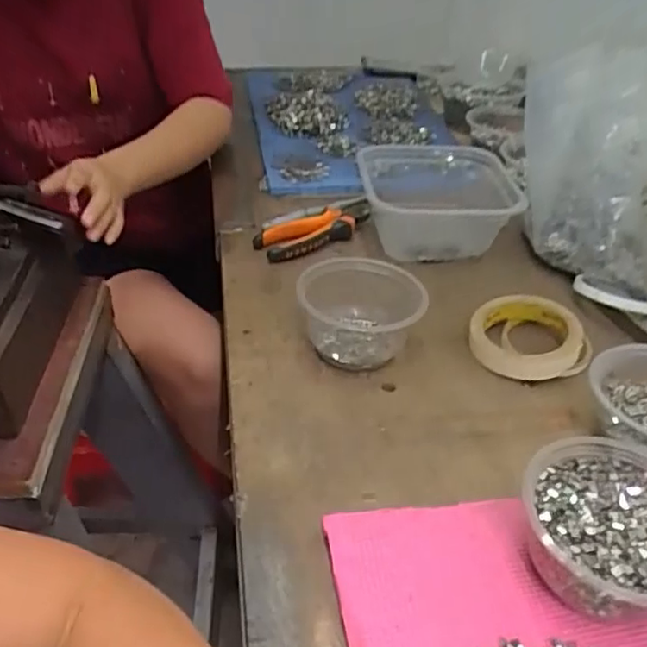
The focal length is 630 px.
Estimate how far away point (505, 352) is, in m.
0.584
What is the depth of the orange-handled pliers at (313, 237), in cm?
74.3
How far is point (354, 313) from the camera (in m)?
0.555
